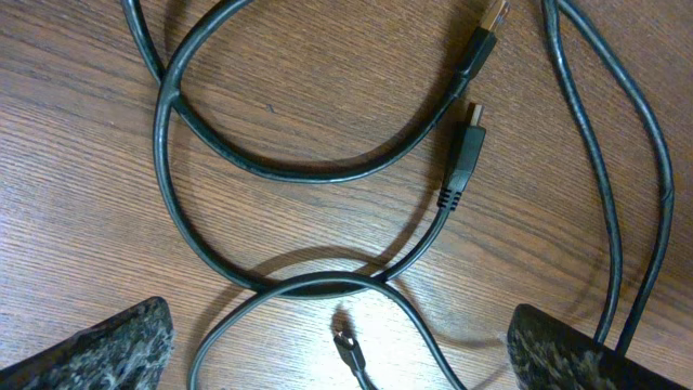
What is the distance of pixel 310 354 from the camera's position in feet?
0.677

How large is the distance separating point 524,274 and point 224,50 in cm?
20.5

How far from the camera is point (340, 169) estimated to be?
0.170 m

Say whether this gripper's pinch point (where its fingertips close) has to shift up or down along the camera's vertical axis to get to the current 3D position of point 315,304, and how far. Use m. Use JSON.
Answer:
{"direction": "down", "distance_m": 0.027}

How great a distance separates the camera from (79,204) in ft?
0.503

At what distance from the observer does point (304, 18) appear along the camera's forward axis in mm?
145

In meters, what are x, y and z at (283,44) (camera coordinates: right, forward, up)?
(-0.027, 0.146, 0.063)

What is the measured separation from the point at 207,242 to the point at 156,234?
0.075 feet

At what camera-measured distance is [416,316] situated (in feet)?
0.665

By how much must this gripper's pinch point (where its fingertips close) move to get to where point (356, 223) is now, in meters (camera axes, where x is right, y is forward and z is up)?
(0.005, 0.087, 0.019)

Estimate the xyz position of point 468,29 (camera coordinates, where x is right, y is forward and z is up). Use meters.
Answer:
(0.054, 0.158, 0.075)

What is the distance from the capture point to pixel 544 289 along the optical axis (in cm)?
22.2

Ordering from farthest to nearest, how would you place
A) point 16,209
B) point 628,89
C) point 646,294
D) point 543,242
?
1. point 646,294
2. point 543,242
3. point 628,89
4. point 16,209

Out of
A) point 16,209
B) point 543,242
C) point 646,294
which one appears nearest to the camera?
point 16,209

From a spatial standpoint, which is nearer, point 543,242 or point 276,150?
point 276,150

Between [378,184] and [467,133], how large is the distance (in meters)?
0.048

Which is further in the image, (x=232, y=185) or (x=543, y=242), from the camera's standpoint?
(x=543, y=242)

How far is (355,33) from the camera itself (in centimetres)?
15.0

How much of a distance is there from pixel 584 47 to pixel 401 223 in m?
0.125

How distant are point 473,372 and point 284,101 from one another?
0.213 metres

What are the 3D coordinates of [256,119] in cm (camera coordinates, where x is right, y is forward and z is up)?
(-4.1, 15.5, 3.3)

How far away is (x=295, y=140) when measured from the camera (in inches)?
6.34

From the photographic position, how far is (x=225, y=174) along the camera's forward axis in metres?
0.161

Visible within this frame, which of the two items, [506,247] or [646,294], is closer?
[506,247]

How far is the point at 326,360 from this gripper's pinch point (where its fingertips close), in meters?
0.132

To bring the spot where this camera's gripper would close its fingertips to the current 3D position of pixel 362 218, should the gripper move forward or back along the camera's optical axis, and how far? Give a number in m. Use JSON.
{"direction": "forward", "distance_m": 0.086}

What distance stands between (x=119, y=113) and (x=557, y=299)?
0.266 meters
